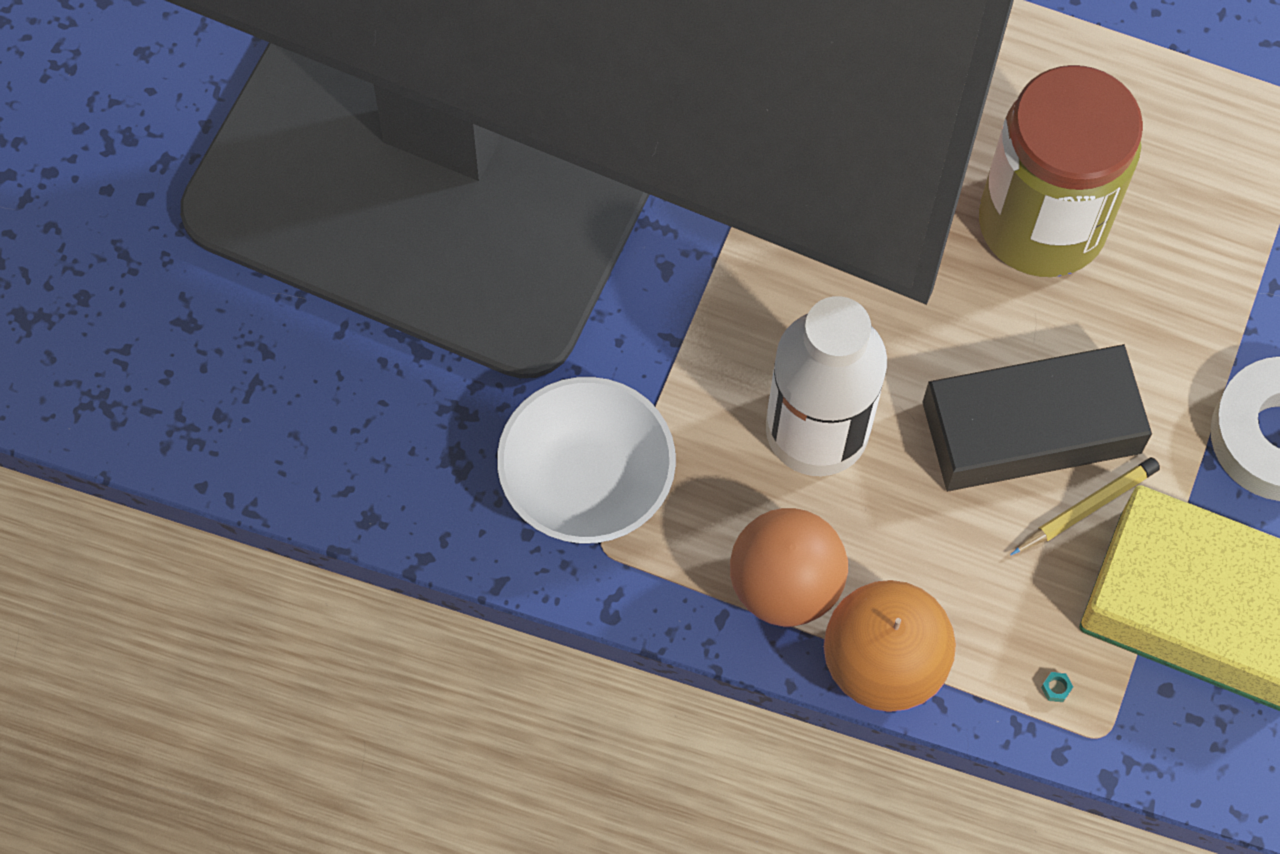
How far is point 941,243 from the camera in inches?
45.02

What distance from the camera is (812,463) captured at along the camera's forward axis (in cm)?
125.0

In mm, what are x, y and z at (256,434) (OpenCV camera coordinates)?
(-192, 4, 1272)

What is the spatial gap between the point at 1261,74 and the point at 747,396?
33.6 cm

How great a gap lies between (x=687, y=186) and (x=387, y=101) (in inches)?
6.97

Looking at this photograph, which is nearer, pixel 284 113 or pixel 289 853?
pixel 284 113

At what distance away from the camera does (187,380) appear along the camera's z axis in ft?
4.209

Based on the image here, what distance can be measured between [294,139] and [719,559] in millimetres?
317

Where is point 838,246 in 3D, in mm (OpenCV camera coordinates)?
(93, -84, 1187)

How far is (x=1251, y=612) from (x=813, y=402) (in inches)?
9.13

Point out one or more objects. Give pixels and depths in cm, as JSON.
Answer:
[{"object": "pencil", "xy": [1091, 503], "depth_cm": 125.4}, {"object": "block", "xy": [1036, 417], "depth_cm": 124.7}]

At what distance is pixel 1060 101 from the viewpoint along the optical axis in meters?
1.221

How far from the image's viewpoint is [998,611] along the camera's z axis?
124.0cm

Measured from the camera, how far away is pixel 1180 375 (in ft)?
4.228

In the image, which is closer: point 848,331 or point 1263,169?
point 848,331

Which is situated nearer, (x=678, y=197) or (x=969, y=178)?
(x=678, y=197)

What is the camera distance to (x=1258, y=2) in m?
1.374

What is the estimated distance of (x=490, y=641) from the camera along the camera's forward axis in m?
2.148
